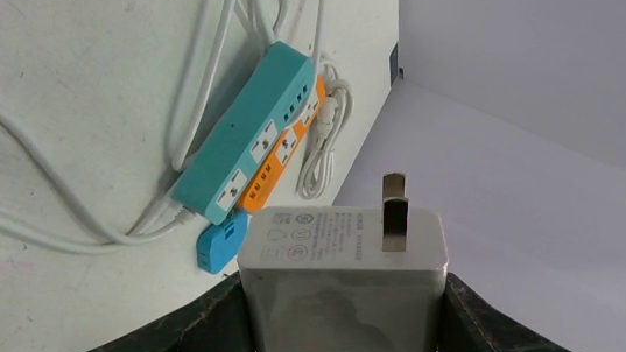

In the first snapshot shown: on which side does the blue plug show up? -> Left
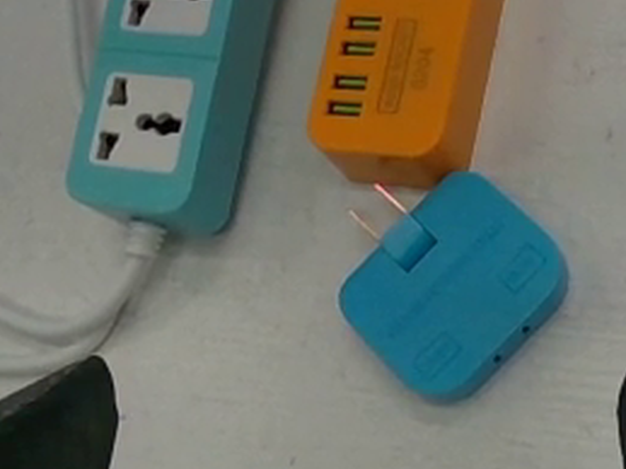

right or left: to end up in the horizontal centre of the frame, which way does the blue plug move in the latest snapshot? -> Left
